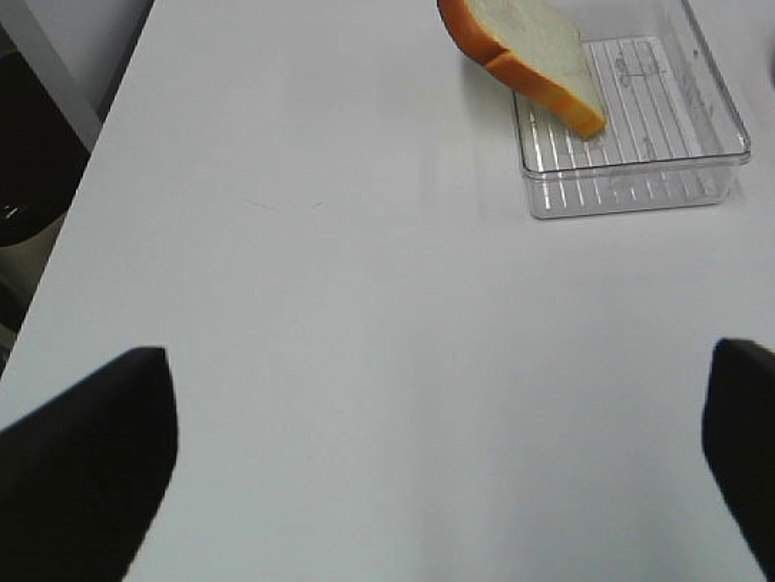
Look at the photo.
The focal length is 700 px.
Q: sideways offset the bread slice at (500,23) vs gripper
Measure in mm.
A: 44 mm to the right
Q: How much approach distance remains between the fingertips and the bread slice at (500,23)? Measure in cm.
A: 35.2 cm
